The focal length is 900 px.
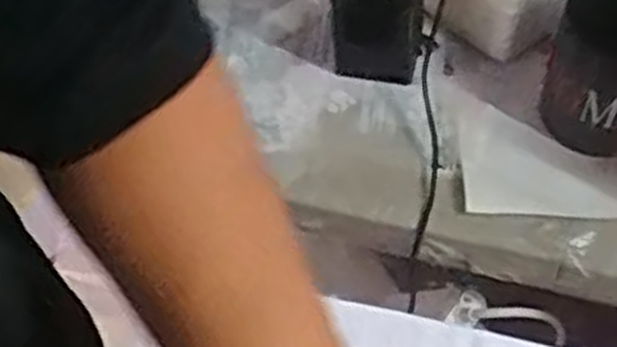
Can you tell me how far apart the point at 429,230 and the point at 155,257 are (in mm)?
292

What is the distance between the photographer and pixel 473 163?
625 mm

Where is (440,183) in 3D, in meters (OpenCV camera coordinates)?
(0.091, 0.007, 0.611)

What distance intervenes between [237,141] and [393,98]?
0.316 meters

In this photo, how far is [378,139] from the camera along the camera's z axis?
2.085 ft

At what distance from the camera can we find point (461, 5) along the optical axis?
2.180ft

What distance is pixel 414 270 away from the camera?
0.627m

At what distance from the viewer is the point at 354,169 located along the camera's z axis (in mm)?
618

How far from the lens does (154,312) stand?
35.7 cm

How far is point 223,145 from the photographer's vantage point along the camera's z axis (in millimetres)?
346

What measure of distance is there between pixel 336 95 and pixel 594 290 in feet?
0.743

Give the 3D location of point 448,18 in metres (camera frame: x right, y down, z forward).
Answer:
(0.108, -0.119, 0.683)

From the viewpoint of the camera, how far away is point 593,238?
22.74 inches

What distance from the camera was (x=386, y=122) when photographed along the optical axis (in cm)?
64.1

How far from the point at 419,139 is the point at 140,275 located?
32.0 centimetres

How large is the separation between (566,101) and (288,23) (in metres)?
0.238

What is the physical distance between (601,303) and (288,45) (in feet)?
0.993

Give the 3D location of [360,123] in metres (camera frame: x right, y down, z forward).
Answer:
(0.038, -0.036, 0.645)
